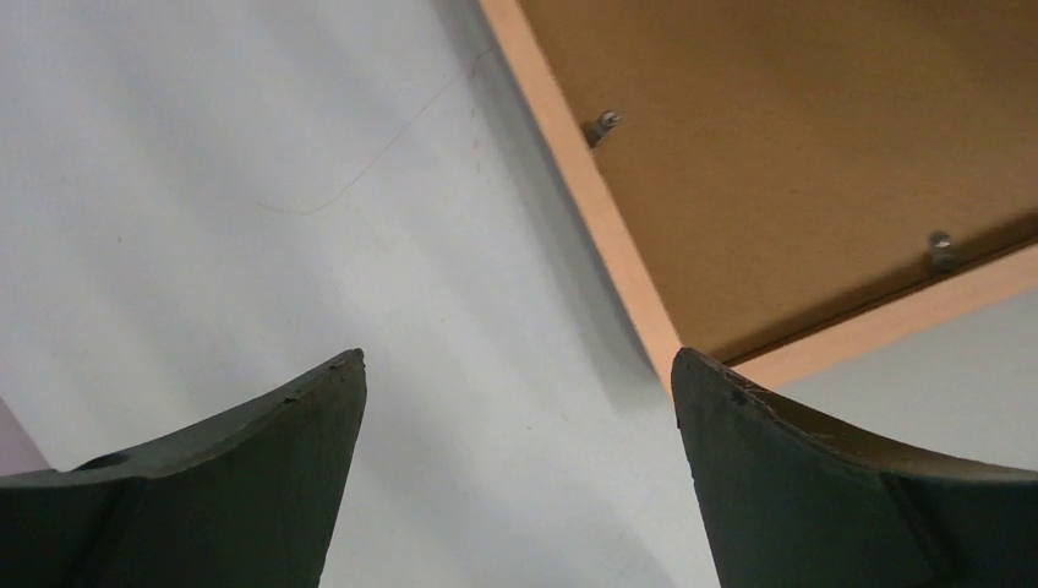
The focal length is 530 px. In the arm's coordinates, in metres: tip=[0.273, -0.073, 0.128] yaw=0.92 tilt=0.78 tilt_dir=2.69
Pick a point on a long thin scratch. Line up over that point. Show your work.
Long thin scratch: at (296, 213)
Going straight down, the gripper lands at: (566, 307)
Gap right in the picture ≈ -0.146 m
Gap up in the picture ≈ 0.048 m
Picture right, in the arm's axes = (cos(yaw), sin(yaw)) = (cos(0.92), sin(0.92)) = (0.606, 0.796)
Picture up, in the arm's axes = (-sin(yaw), cos(yaw)) = (-0.796, 0.606)
Move = gap right × picture right + gap up × picture up = -0.146 × (0.606, 0.796) + 0.048 × (-0.796, 0.606) = (-0.127, -0.087) m
Goal = tip + move = (0.273, -0.073) + (-0.127, -0.087) = (0.146, -0.160) m
Distance to move = √((-0.127)² + (-0.087)²) = 0.154 m
Lined up before moving (within 0.02 m)? 0.154 ≥ 0.02, so no
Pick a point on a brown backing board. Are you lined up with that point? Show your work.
Brown backing board: at (826, 134)
Going straight down, the gripper lands at: (566, 307)
Gap right in the picture ≈ 0.113 m
Gap up in the picture ≈ 0.079 m
Picture right, in the arm's axes = (cos(yaw), sin(yaw)) = (cos(0.92), sin(0.92)) = (0.606, 0.796)
Picture up, in the arm's axes = (-sin(yaw), cos(yaw)) = (-0.796, 0.606)
Move = gap right × picture right + gap up × picture up = 0.113 × (0.606, 0.796) + 0.079 × (-0.796, 0.606) = (0.006, 0.138) m
Goal = tip + move = (0.273, -0.073) + (0.006, 0.138) = (0.279, 0.065) m
Distance to move = √(0.006² + 0.138²) = 0.138 m
Lined up (within 0.02 m)? 0.138 ≥ 0.02, so no
